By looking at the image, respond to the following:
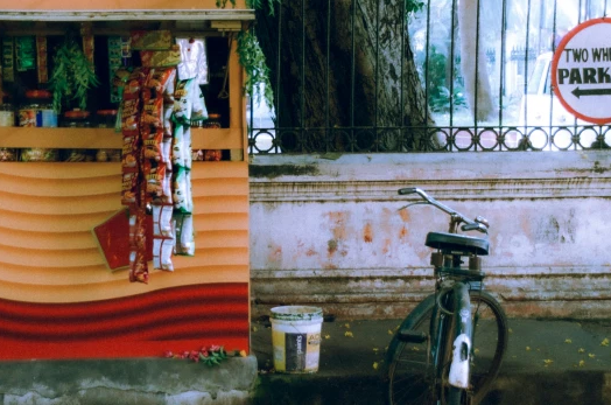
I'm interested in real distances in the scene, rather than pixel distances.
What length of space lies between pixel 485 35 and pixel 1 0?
11.1 meters

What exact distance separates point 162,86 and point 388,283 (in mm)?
2811

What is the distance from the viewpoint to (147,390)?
574cm

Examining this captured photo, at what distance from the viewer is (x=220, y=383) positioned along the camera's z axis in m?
5.81

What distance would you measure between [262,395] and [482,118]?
5.94 metres

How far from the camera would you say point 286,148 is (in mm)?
7412

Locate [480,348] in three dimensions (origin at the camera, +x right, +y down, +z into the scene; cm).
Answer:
(120, 100, 655)

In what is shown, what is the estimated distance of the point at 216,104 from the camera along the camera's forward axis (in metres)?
6.04

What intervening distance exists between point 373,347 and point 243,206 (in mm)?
1475

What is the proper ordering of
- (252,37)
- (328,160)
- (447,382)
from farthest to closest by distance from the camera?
(328,160)
(252,37)
(447,382)

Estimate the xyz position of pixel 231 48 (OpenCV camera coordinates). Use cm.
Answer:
(-44, -92, 572)

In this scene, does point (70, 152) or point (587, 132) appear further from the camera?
point (587, 132)

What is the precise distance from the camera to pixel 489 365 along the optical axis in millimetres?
6199

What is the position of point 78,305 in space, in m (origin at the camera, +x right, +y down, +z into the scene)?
(-1.38, 0.62, 5.75)

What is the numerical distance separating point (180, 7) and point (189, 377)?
2239 millimetres

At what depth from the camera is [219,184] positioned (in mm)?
5808

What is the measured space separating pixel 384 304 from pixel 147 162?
8.92 feet

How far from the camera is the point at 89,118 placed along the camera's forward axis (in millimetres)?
5824

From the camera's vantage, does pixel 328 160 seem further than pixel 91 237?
Yes

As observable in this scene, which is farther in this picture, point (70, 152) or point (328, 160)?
point (328, 160)

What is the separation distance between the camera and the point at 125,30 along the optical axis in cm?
559

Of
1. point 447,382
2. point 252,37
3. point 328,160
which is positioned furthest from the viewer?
point 328,160

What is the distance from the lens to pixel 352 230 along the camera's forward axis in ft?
23.9
